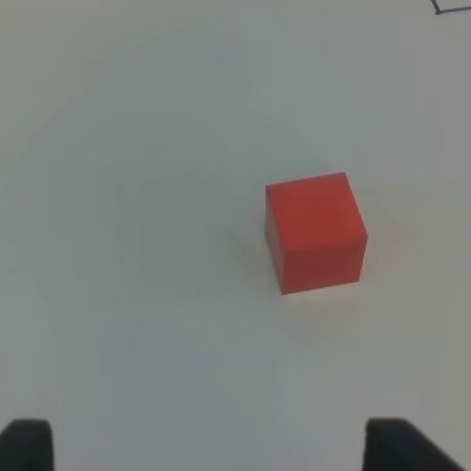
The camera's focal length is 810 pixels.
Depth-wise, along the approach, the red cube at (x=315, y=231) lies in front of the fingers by 23.5 centimetres.
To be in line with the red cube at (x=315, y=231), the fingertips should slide 5.3 centimetres to the right.
